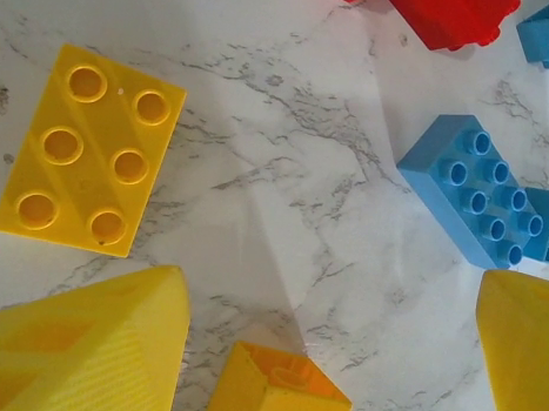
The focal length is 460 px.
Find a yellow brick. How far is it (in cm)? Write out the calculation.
Location: (84, 150)
Opposite edges: (58, 243), (124, 66)
Size in the image = √((124 - 58)² + (243 - 66)²) = 189 px
Physical size ≈ 4.7 cm
Distance = focal length · physical size / size in the image = 460 · 4.7 / 189 = 11.4 cm
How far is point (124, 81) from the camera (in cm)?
11.7
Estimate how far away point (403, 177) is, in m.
0.187
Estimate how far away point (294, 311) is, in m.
0.167
